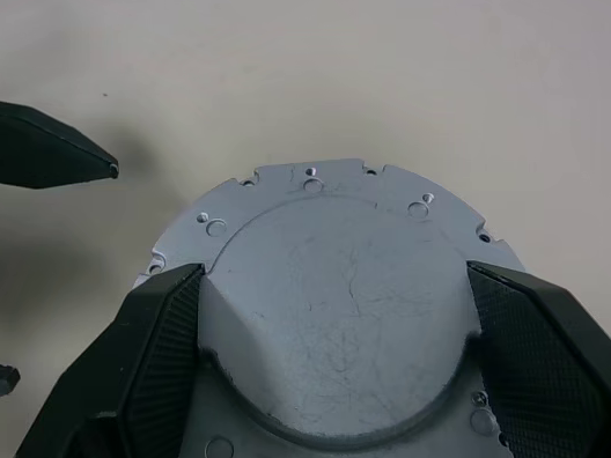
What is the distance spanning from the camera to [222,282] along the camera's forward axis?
96mm

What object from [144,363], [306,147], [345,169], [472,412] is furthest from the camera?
[306,147]

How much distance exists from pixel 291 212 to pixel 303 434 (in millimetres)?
47

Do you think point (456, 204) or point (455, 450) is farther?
point (456, 204)

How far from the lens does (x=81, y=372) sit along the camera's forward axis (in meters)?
0.060

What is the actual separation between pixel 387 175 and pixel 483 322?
0.139ft

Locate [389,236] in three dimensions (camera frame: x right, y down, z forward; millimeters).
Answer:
(18, 2, 102)

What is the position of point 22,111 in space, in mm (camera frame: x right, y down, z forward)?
(-88, -37, 135)

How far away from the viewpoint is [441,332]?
90 mm

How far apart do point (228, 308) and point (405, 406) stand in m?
0.038

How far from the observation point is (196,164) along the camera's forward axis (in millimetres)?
178

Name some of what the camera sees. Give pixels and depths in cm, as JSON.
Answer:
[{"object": "lid", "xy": [338, 298], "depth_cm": 9.3}]

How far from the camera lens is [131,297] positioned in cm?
7.7

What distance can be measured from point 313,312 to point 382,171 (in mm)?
43

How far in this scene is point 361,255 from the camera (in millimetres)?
99

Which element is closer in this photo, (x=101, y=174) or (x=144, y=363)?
(x=144, y=363)

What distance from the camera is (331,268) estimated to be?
3.82 inches

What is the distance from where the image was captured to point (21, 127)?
13.2cm
